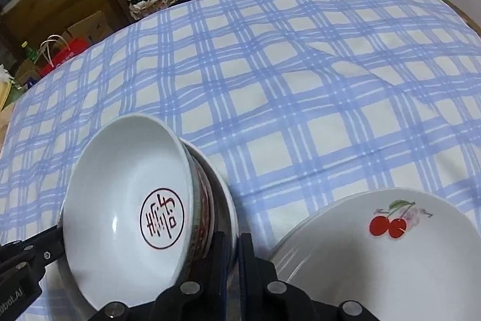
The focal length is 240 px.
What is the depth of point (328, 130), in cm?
17.8
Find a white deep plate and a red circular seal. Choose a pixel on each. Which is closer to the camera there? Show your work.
White deep plate: pixel (428, 281), depth ≈ 11.9 cm
Red circular seal: pixel (162, 217), depth ≈ 14.4 cm
Compare the depths: 11.9 < 14.4
Closer to the camera: white deep plate
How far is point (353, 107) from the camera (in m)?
0.177
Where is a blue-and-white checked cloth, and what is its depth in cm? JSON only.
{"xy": [318, 90], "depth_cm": 18.8}
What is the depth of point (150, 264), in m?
0.142
